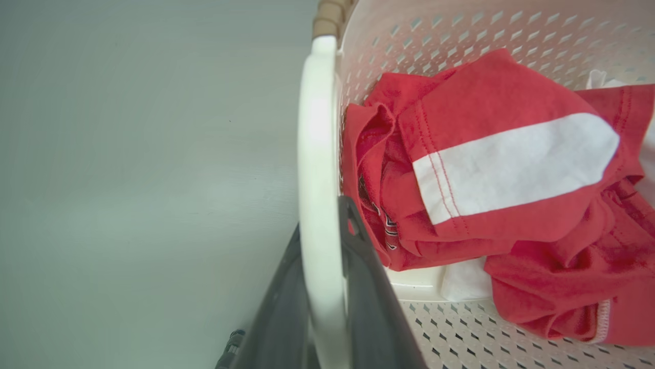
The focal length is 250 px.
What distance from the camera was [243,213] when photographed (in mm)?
363

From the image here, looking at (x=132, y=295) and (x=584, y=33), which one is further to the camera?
(x=132, y=295)

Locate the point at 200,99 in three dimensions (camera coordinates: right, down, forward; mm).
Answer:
(-183, -139, 356)

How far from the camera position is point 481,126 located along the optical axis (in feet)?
0.440

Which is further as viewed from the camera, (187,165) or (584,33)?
(187,165)

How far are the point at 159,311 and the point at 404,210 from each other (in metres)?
0.377

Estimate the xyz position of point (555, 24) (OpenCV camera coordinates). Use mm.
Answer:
(154, -116, 158)

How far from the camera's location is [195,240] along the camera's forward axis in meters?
0.355

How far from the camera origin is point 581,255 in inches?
6.15

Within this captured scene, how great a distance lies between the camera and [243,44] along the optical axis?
36.4 cm

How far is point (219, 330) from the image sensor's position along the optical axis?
35.9 centimetres

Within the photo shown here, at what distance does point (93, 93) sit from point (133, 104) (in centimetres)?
5.6

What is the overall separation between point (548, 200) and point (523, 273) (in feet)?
0.247

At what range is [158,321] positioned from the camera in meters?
0.348

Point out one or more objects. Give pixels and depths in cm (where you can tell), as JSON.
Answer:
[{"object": "white cloth", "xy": [465, 279]}, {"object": "crumpled red garment", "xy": [486, 87], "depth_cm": 13.7}]

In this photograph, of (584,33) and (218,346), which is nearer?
(584,33)

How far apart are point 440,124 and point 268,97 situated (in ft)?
0.942

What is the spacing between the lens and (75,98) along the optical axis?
0.331m
